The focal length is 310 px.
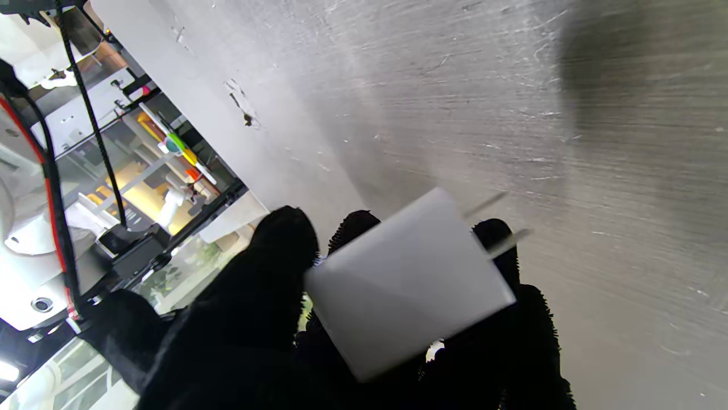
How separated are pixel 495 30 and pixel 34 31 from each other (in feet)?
11.227

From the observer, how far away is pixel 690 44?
3.07 inches

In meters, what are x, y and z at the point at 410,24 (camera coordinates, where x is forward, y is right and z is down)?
(0.135, 0.024, -0.084)

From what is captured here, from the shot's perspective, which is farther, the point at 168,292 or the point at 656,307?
the point at 168,292

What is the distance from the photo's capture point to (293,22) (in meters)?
0.195

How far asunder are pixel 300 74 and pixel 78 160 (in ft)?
9.111

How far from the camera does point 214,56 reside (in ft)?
1.108

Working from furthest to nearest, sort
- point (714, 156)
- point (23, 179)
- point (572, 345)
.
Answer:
point (572, 345), point (23, 179), point (714, 156)

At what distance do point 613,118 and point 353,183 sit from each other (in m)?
0.232

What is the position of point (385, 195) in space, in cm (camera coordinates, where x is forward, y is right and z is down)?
(28.3, 2.7, -2.0)

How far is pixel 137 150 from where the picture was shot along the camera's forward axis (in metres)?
2.391

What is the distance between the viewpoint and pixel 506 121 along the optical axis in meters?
0.135

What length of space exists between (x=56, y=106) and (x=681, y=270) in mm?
4731

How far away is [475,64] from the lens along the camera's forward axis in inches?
4.96

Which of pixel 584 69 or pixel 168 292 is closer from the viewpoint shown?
pixel 584 69

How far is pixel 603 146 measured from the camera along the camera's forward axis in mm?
113

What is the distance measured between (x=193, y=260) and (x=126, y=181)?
1.832m

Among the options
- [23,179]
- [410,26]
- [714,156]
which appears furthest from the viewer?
[23,179]

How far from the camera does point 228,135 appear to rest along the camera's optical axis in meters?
0.585

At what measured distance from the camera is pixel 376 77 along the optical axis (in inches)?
6.90

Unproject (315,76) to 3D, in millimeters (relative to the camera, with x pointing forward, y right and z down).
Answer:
(222, -29, -101)

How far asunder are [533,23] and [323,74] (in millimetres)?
143

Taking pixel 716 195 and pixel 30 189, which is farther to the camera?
pixel 30 189
